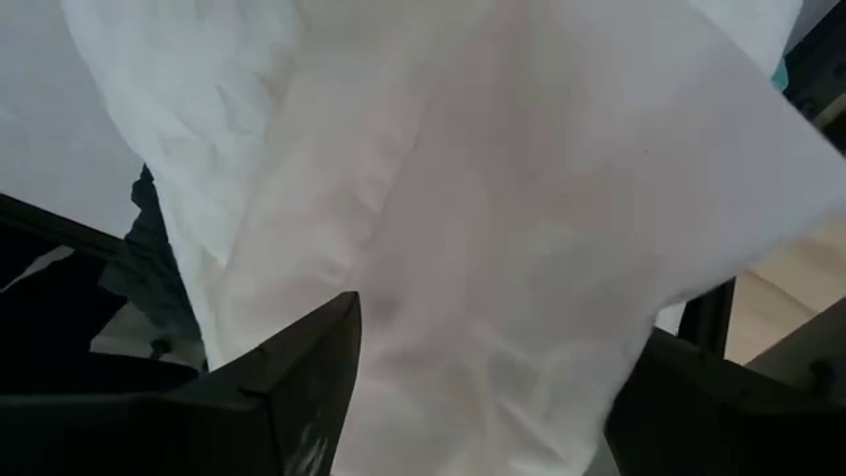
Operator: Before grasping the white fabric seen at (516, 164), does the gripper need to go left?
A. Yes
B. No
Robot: B.
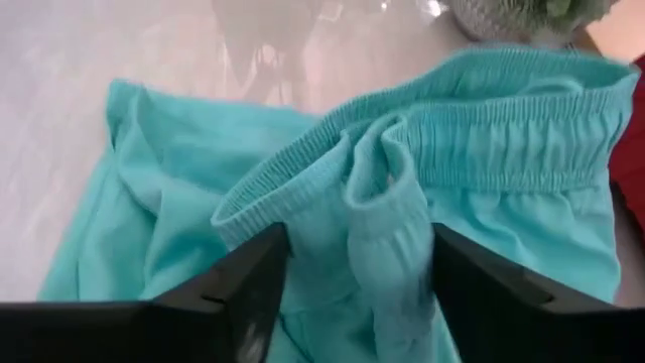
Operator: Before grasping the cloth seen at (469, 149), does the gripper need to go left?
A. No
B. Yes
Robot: A.
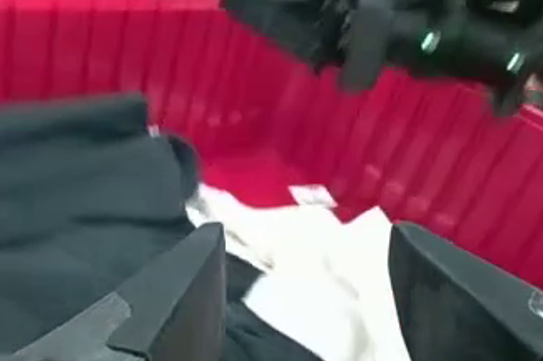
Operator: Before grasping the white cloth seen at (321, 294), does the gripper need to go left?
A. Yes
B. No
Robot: B.
